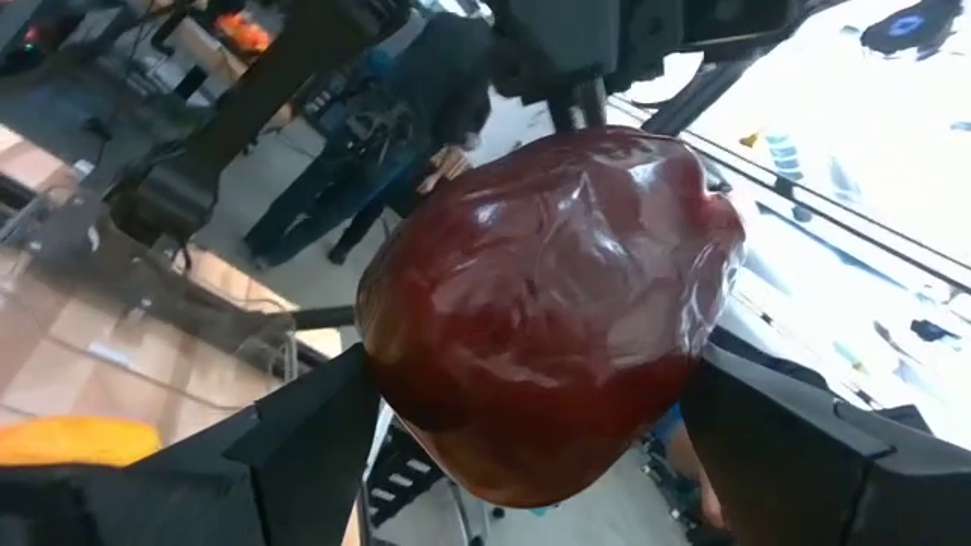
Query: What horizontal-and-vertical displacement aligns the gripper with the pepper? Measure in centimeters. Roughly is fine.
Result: right: 0 / up: 2
